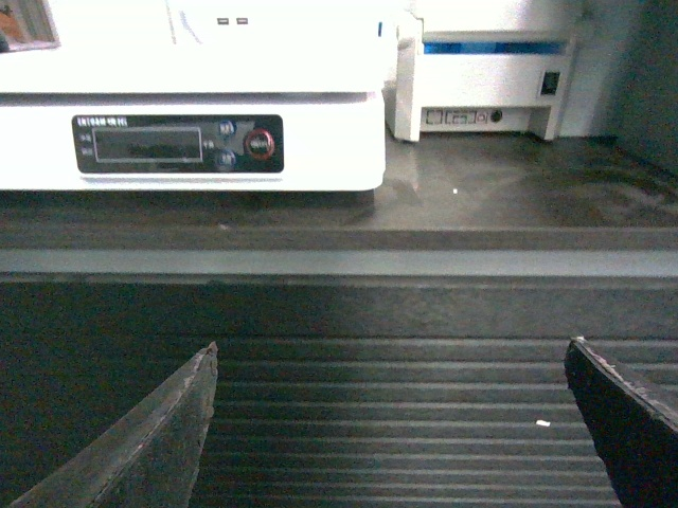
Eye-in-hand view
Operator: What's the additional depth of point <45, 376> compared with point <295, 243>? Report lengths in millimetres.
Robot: 47 mm
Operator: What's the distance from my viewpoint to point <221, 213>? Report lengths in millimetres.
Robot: 298 mm
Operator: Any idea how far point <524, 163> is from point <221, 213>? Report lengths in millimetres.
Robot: 282 mm
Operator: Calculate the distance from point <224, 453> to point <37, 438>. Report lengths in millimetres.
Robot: 155 mm
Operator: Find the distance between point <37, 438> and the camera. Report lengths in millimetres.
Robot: 361 mm
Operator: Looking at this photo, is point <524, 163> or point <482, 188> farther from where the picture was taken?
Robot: point <524, 163>
